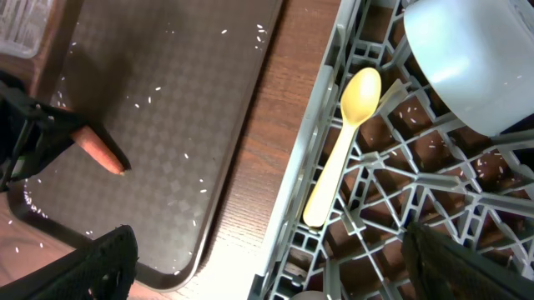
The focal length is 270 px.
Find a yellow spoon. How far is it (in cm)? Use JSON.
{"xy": [360, 97], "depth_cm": 25.0}
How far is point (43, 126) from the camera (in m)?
0.261
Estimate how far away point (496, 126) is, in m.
0.179
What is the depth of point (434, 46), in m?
0.171
